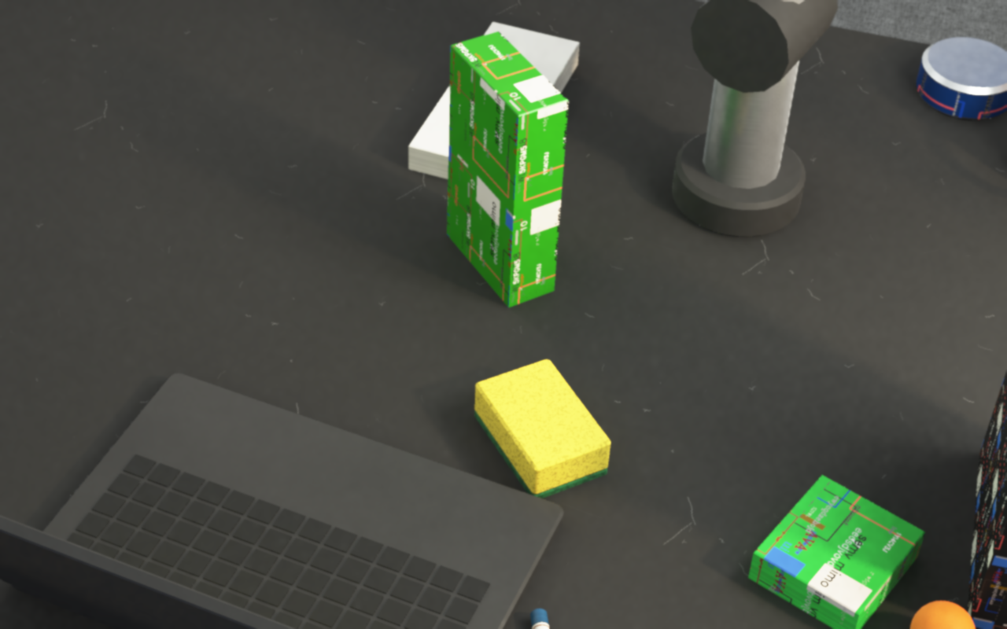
Taking depth into account, the can at (964, 79) and the box at (505, 167) are 0.48 m apart.
Taking depth into account, the spot at pixel (691, 119) and the laptop at (277, 528) are 0.57 m apart.
Taking depth into account, the sponge at (541, 429) and the spot at pixel (842, 497) are 0.21 m apart.
